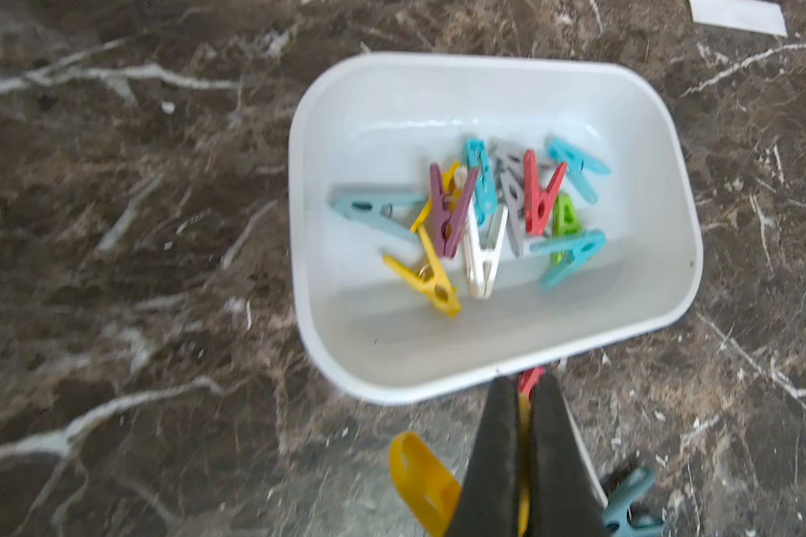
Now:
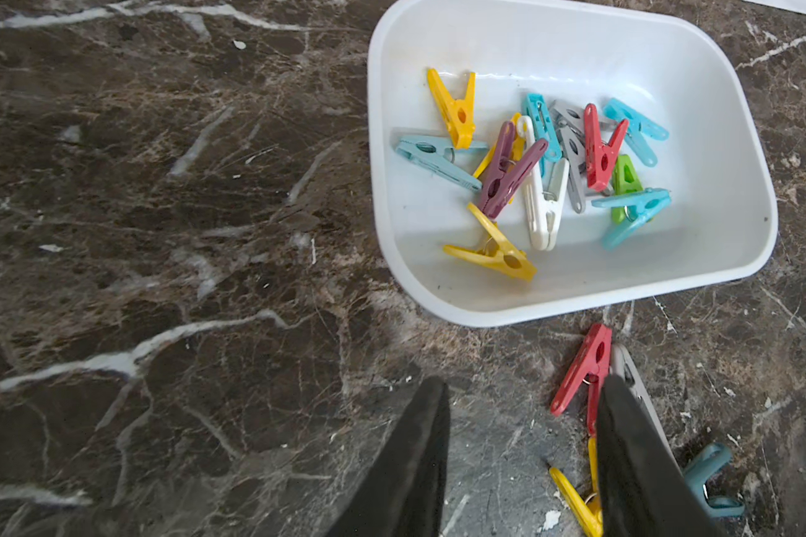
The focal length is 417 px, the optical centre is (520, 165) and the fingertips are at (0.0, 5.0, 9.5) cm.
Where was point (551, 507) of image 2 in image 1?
out of view
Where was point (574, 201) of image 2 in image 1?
[513, 245]
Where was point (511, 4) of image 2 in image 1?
[443, 66]
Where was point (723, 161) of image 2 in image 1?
[657, 202]
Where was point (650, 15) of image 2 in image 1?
[588, 63]
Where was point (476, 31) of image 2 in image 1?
[412, 89]
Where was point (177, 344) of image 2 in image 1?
[111, 420]
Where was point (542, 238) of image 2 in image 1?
[479, 287]
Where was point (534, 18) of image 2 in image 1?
[469, 75]
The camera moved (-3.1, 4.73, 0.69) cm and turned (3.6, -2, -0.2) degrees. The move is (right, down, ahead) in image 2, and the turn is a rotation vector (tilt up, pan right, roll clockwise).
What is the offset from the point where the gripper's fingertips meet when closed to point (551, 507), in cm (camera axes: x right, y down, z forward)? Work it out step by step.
Same point in image 1: out of view, so can't triangulate
Depth ~ 22.5 cm
Right of the camera ~ 1.7 cm
Down from the camera ~ 17.3 cm
From the fingertips = (right, down, depth) - fingertips = (1.7, 17.3, 22.5) - (0.0, 5.0, 9.5) = (1.7, 12.3, 13.0) cm
If I closed now, would that point be between the fingertips? no
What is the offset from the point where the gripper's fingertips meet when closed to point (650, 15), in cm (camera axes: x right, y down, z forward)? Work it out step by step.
Same point in image 1: (588, 63)
Lens distortion: small
Corrected for the turn = (588, 63) rotated by (-3.6, 2, 0.2) degrees = (602, 90)
Parallax in y = 90 - 15 = 75 px
Pixels from centre = 90 - 165 = -75 px
Depth = (focal length * move down - pixels from centre * move ahead) / parallax = (417 * 4.73 - (-75) * 0.69) / 75 = (1972.41 - (-51.75)) / 75 = 2024.16 / 75 = 27.0 cm
Right of the camera ~ 8.4 cm
Down from the camera ~ -9.1 cm
From the fingertips = (right, down, depth) - fingertips = (8.4, -9.1, 27.0) - (0.0, 5.0, 9.5) = (8.4, -14.1, 17.5) cm
If I closed now, would that point be between the fingertips? no
